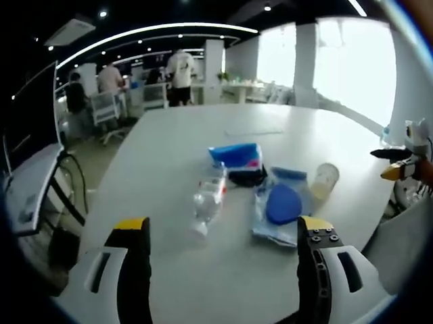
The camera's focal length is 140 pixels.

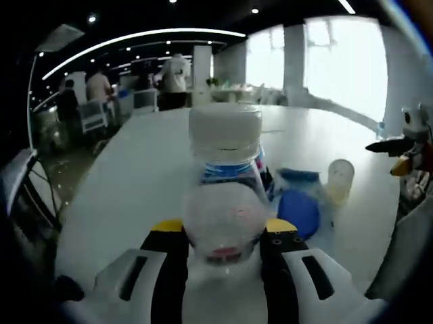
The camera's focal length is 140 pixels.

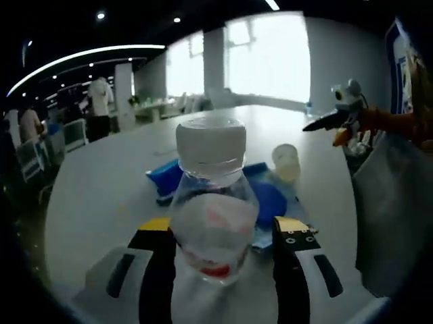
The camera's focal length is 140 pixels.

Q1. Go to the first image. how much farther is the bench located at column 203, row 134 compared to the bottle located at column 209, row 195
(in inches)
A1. 13.3 inches

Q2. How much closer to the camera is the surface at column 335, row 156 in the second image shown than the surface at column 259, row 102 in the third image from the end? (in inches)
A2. 83.7 inches

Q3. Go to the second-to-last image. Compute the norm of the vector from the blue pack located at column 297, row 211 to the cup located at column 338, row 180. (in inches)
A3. 4.2 inches

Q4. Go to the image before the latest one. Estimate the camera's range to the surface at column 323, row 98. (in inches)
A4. 74.9 inches

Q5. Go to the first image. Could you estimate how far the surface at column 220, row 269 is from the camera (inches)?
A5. 6.7 inches

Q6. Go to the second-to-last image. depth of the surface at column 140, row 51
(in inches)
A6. 144.4 inches

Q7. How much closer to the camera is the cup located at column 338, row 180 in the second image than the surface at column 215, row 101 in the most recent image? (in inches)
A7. 52.8 inches

